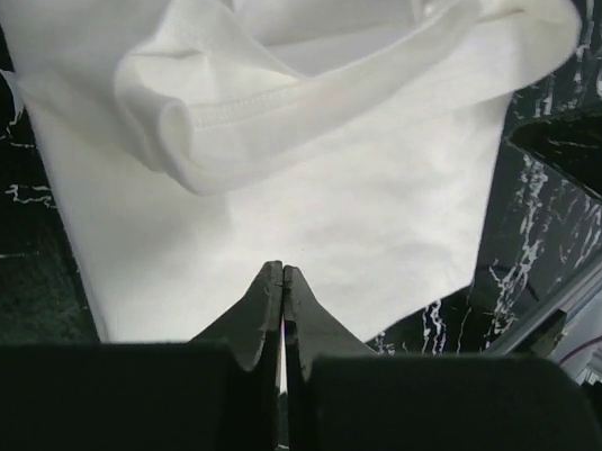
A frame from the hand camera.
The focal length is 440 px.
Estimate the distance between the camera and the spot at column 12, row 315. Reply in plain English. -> Relative to the camera, the spot at column 12, row 315 sits at a depth of 14.9 cm.
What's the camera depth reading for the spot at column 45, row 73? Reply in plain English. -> The spot at column 45, row 73 is at a depth of 12.1 cm.
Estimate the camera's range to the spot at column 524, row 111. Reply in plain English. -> In this image, the depth of the spot at column 524, row 111 is roughly 29.9 cm.
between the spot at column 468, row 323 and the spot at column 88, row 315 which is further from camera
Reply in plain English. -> Between the spot at column 468, row 323 and the spot at column 88, row 315, the greater distance from the camera belongs to the spot at column 468, row 323.
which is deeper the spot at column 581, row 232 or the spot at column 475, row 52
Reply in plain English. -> Between the spot at column 475, row 52 and the spot at column 581, row 232, the one that lies farther from the camera is the spot at column 581, row 232.
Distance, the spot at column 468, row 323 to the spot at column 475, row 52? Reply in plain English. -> The spot at column 468, row 323 and the spot at column 475, row 52 sit about 26.9 cm from each other.
